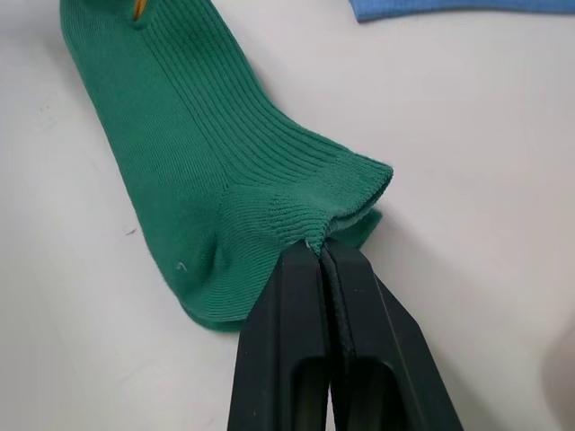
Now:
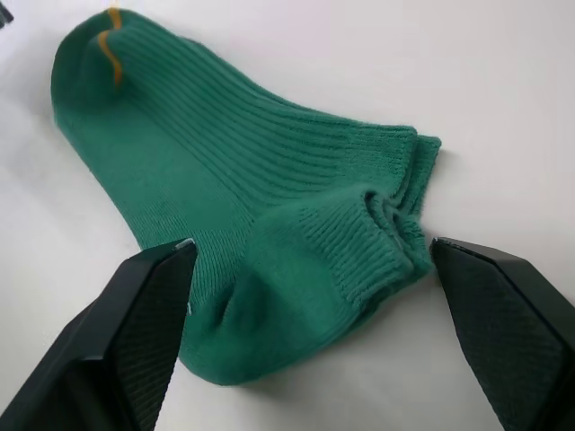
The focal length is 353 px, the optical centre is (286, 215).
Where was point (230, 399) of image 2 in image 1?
[201, 342]
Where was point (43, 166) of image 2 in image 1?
[73, 108]
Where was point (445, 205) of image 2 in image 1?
[375, 258]
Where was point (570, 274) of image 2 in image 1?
[429, 324]
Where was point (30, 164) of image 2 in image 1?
[61, 102]
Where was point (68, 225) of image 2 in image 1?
[91, 173]
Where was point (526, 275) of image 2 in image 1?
on the gripper
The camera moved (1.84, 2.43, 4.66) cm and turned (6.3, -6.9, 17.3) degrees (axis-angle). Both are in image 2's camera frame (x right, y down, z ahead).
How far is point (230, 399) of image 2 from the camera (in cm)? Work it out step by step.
In image 1: (201, 342)
Lens distortion: small
With the camera's turn undone = (201, 342) rotated by (-6.3, 6.9, -17.3) degrees = (290, 399)
Parallax in x = 290 - 230 = 60 px
Pixels from centre = 290 - 286 = 4 px
Depth = (focal length * move right - pixels from centre * move ahead) / parallax = (353 * 1.84 - 4 * 4.66) / 60 = (649.52 - 18.64) / 60 = 630.88 / 60 = 10.5 cm
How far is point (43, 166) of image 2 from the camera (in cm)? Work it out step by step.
In image 1: (73, 108)
Lens distortion: small
With the camera's turn undone = (73, 108) rotated by (-6.3, 6.9, -17.3) degrees = (115, 210)
Parallax in x = 115 - 43 = 72 px
Pixels from centre = 115 - 286 = -171 px
Depth = (focal length * move right - pixels from centre * move ahead) / parallax = (353 * 1.84 - (-171) * 4.66) / 72 = (649.52 - (-796.86)) / 72 = 1446.38 / 72 = 20.1 cm
